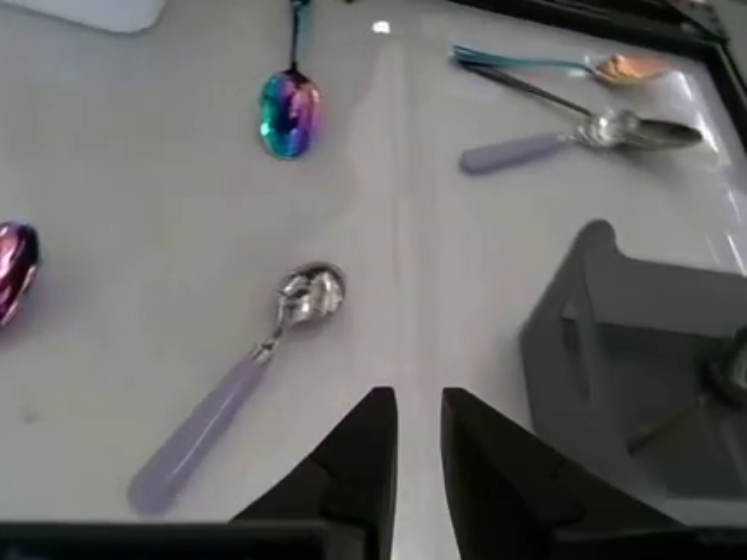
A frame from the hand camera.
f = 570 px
- Swiping the lilac handle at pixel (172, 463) away from the gripper: left or right, from the camera's view? Answer in JSON.
- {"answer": "left"}
- If the lilac handle were pushed to the right in the image, would it end up nearer the photo's centre? Answer in JSON.
- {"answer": "yes"}
